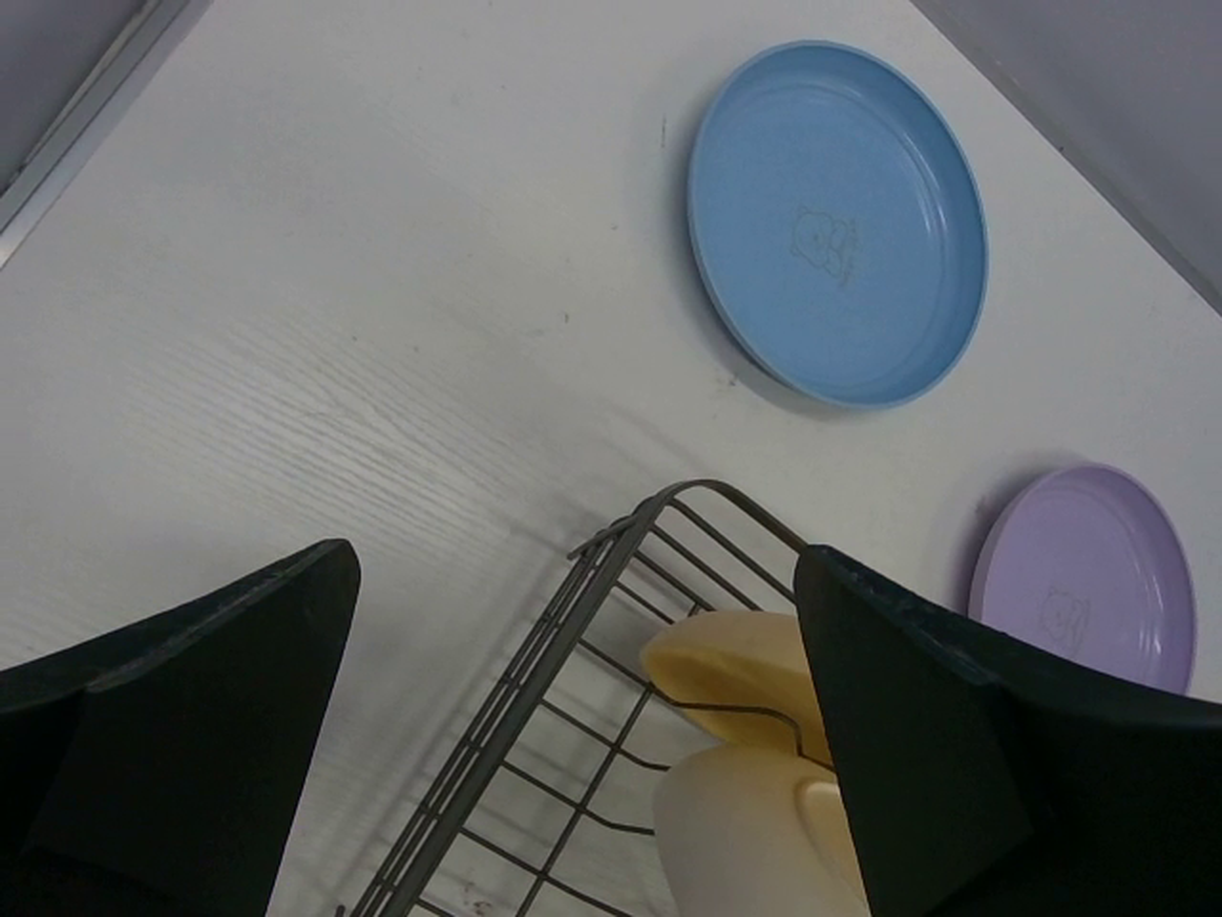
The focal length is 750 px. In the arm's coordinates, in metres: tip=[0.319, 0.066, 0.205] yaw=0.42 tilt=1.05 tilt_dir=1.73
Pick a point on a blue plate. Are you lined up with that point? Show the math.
Blue plate: at (833, 201)
Spot straight below the gripper: (410, 552)
Error right in the image ≈ 0.225 m
Error up in the image ≈ 0.199 m
Image right, in the arm's axes = (cos(yaw), sin(yaw)) = (cos(0.42), sin(0.42)) = (0.913, 0.408)
Image up, in the arm's axes = (-sin(yaw), cos(yaw)) = (-0.408, 0.913)
Move = error right × image right + error up × image up = 0.225 × (0.913, 0.408) + 0.199 × (-0.408, 0.913) = (0.124, 0.273) m
Target = tip + move = (0.319, 0.066) + (0.124, 0.273) = (0.443, 0.339) m
Length of the move = √(0.124² + 0.273²) = 0.300 m
Lined up (within 0.02 m)? 0.300 ≥ 0.02, so no
